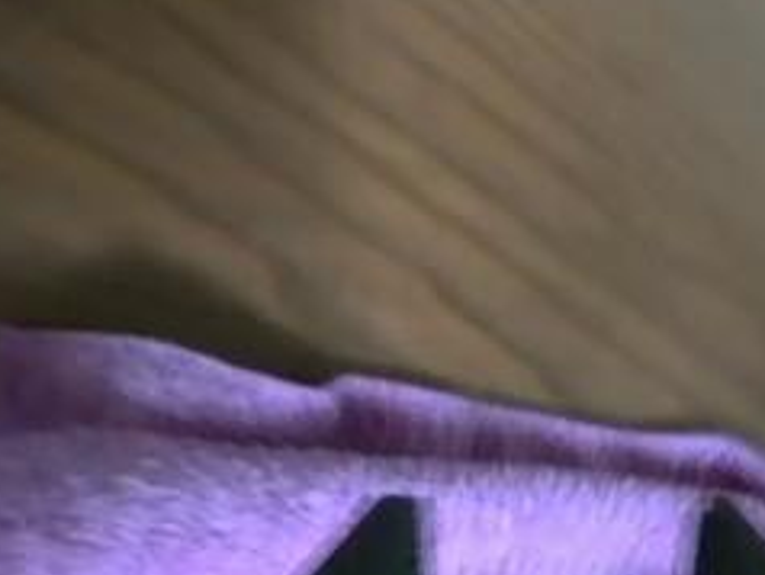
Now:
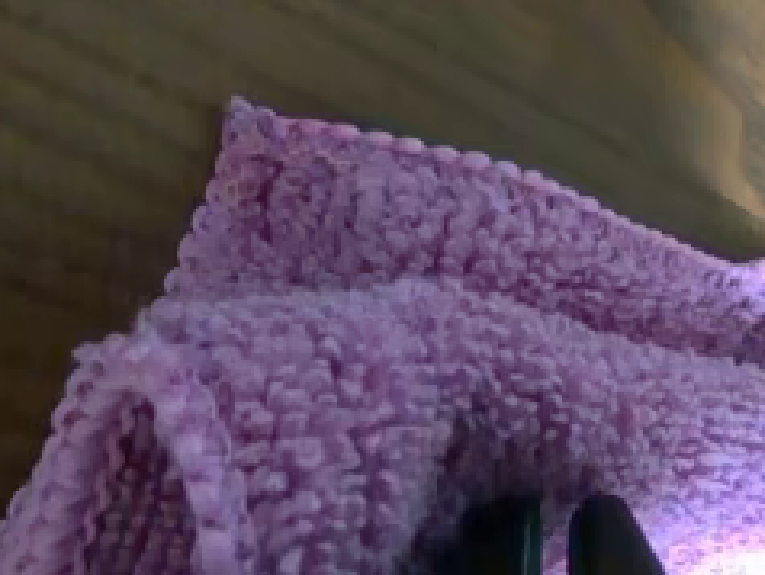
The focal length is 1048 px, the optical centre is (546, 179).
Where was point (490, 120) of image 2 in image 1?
[64, 301]
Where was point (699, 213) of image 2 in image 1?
[243, 336]
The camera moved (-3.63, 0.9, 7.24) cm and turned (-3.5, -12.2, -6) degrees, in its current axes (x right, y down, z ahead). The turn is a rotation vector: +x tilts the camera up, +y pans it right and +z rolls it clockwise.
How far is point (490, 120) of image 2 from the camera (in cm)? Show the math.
In image 1: (64, 301)
Lens distortion: small
With the camera's turn undone = (64, 301) rotated by (3.5, 12.2, 6) degrees = (309, 194)
Parallax in x = 309 - 490 = -181 px
Pixels from centre = 309 - 546 = -237 px
Depth = (focal length · move right - pixels from centre · move ahead) / parallax = (1048 · (-3.63) - (-237) · 7.24) / (-181) = (-3804.24 - (-1715.88)) / (-181) = -2088.36 / (-181) = 11.5 cm
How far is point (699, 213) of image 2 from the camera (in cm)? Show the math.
In image 1: (243, 336)
Lens distortion: small
With the camera's turn undone = (243, 336) rotated by (3.5, 12.2, 6) degrees = (464, 247)
Parallax in x = 464 - 699 = -235 px
Pixels from centre = 464 - 546 = -82 px
Depth = (focal length · move right - pixels from centre · move ahead) / parallax = (1048 · (-3.63) - (-82) · 7.24) / (-235) = (-3804.24 - (-593.68)) / (-235) = -3210.56 / (-235) = 13.7 cm
